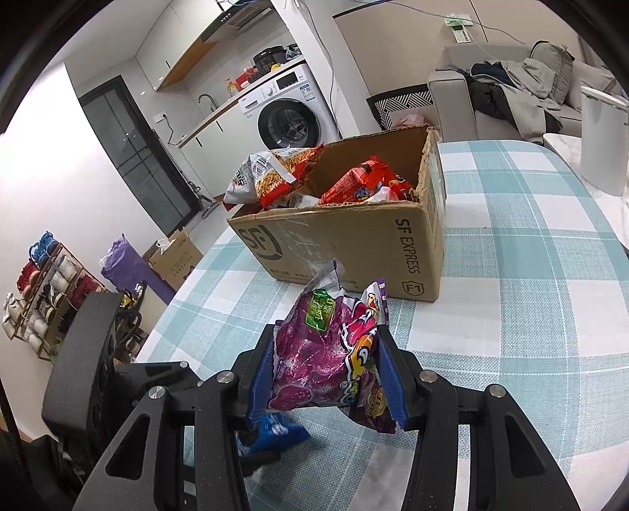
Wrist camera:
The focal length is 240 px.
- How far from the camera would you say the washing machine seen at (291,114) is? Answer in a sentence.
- The camera is separated from the washing machine seen at (291,114) by 51.3 in.
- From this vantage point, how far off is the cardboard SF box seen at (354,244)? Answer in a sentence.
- The estimated depth of the cardboard SF box seen at (354,244) from the camera is 6.3 in.
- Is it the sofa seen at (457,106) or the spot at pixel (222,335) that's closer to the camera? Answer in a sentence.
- Comparing the sofa seen at (457,106) with the spot at pixel (222,335), the nearer to the camera is the spot at pixel (222,335).
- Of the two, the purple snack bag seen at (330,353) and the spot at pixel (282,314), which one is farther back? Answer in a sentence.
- Of the purple snack bag seen at (330,353) and the spot at pixel (282,314), the one sitting further away is the spot at pixel (282,314).
